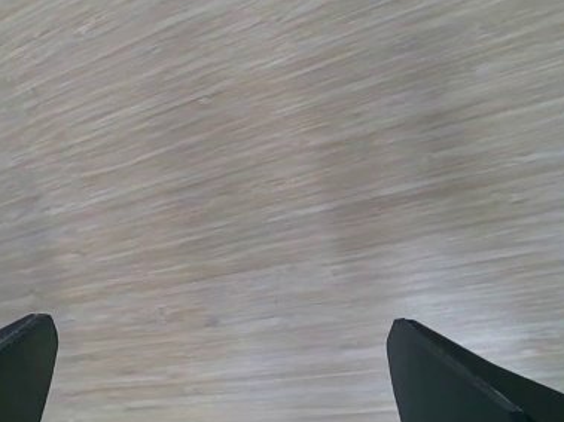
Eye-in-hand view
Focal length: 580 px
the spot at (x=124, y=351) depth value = 36.1 cm
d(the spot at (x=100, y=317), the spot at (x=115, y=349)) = 2.3 cm
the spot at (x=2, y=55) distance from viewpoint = 38.6 cm
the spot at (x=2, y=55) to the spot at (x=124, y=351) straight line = 21.6 cm
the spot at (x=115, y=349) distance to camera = 36.4 cm
